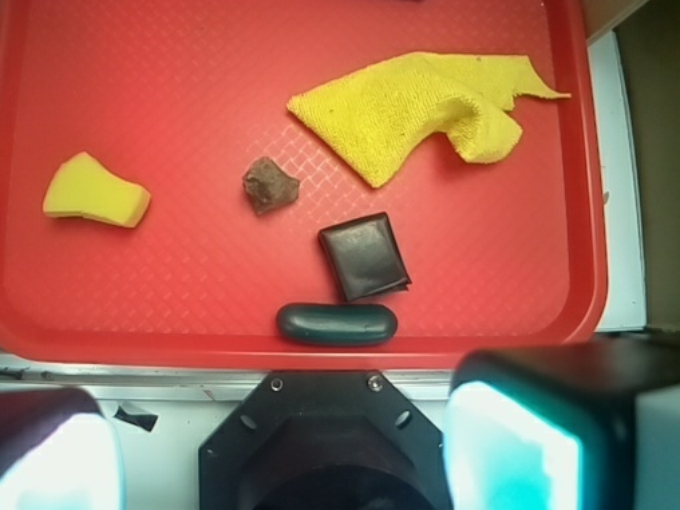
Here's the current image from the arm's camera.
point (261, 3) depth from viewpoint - 28.7 centimetres.
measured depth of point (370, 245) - 27.4 centimetres.
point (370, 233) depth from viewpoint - 27.4 centimetres.
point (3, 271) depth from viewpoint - 25.8 centimetres.
